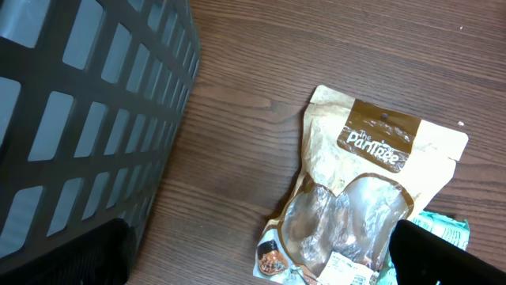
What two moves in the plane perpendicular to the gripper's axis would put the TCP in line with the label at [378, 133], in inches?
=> Aligning the claw with the label at [378, 133] in the gripper frame takes 5.0 inches right and 1.3 inches down.
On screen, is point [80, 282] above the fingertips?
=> No.
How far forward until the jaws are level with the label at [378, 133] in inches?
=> The gripper's remaining advance to be level with the label at [378, 133] is 6.7 inches.
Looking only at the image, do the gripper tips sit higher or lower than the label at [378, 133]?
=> The gripper tips are lower in the image.
